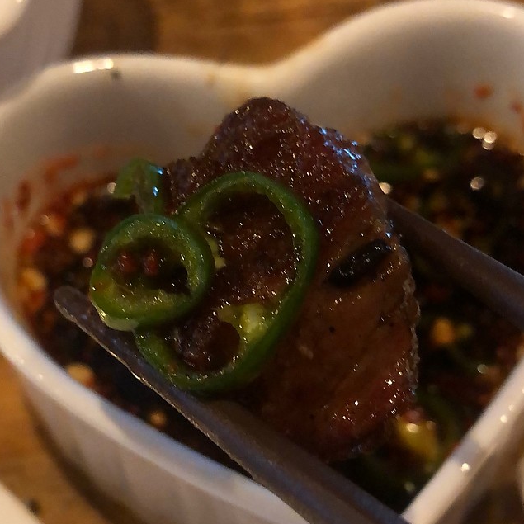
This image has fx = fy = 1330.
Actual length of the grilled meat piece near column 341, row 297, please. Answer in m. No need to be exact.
Estimated 0.04 metres.
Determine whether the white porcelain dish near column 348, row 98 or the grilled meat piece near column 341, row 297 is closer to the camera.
Looks like the grilled meat piece.
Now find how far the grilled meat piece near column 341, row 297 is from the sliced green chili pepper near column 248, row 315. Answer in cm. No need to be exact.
Looks like 1 centimetre.
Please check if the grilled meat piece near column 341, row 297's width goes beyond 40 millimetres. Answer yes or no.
no
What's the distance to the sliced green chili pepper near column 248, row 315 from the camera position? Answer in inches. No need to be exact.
Depth: 6 inches.
